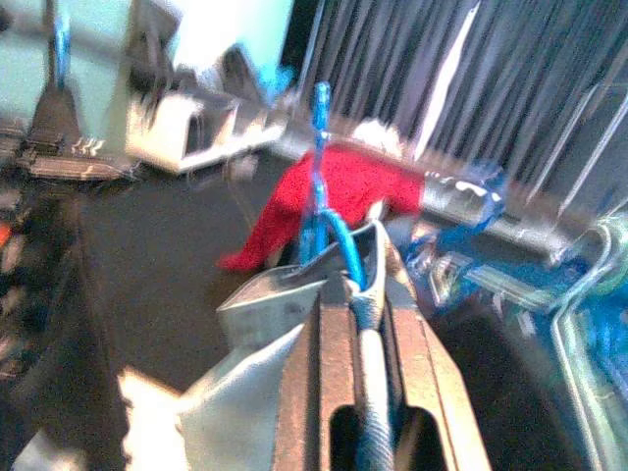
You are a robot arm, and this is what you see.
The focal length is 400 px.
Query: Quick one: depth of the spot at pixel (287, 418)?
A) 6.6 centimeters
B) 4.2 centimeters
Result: A)
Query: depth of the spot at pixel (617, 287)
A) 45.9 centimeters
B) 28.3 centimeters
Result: B)
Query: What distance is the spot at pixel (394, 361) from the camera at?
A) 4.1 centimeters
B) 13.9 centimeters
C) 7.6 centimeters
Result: C)
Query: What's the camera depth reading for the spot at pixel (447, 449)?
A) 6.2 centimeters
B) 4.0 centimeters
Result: A)
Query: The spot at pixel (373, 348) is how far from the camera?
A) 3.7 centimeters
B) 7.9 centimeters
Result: B)
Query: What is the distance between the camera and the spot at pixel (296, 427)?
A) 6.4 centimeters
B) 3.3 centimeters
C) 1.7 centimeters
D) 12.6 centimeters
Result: A)
